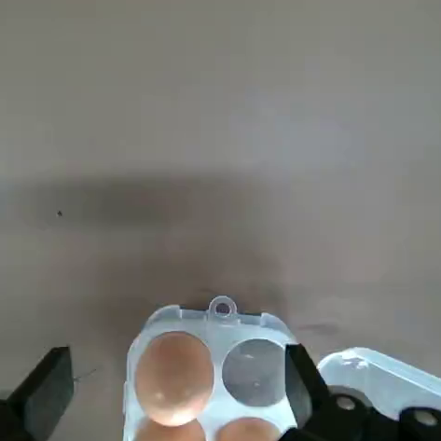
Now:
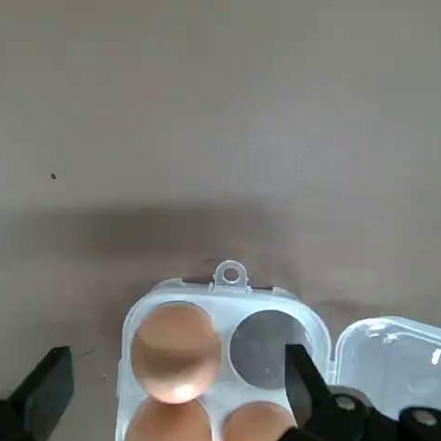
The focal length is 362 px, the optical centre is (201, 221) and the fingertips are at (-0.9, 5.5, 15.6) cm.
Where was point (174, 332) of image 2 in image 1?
[173, 359]
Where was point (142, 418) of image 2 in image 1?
[145, 432]
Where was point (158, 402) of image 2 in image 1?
[159, 424]
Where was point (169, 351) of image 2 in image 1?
[168, 377]
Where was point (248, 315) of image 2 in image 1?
[238, 343]
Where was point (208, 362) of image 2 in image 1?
[203, 385]
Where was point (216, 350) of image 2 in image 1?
[210, 374]
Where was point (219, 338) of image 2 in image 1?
[212, 364]
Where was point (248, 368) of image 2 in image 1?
[238, 389]
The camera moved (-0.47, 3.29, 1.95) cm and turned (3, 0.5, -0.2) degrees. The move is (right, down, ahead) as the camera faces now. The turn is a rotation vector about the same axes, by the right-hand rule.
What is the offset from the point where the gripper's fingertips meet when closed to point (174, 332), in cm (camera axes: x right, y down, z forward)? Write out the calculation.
In image 1: (173, 359)
Lens distortion: small
Without the rotation = (173, 359) rotated by (-3, -0.5, 0.2) degrees = (169, 381)
Parallax in y = 381 - 332 = 49 px
Pixels from centre = 381 - 221 = 160 px
Depth = (focal length × move down - pixels from centre × move ahead) / parallax = (362 × 3.29 - 160 × 1.95) / 49 = (1190.98 - 312) / 49 = 878.98 / 49 = 17.9 cm
Right of the camera = (x - centre x) × depth / focal length = (174 - 201) × 17.9 / 362 = -1.3 cm
Down from the camera = (y - centre y) × depth / focal length = (332 - 221) × 17.9 / 362 = 5.5 cm
Offset = (right, down, depth) - fingertips = (-1.3, 5.5, 17.9) - (-0.9, 5.5, 15.6) = (-0.4, 0.0, 2.3) cm
Is that point where the fingertips would close? no
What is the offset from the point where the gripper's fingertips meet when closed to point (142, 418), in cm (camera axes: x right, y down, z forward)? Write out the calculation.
In image 1: (145, 432)
Lens distortion: small
Without the rotation = (145, 432) rotated by (-3, -0.5, 0.2) degrees = (139, 458)
Parallax in y = 458 - 418 = 40 px
Pixels from centre = 458 - 221 = 237 px
Depth = (focal length × move down - pixels from centre × move ahead) / parallax = (362 × 3.29 - 237 × 1.95) / 40 = (1190.98 - 462.15) / 40 = 728.83 / 40 = 18.2 cm
Right of the camera = (x - centre x) × depth / focal length = (142 - 201) × 18.2 / 362 = -3.0 cm
Down from the camera = (y - centre y) × depth / focal length = (418 - 221) × 18.2 / 362 = 9.9 cm
Offset = (right, down, depth) - fingertips = (-3.0, 9.9, 18.2) - (-0.9, 5.5, 15.6) = (-2.1, 4.4, 2.6) cm
Is that point where the fingertips would close? no
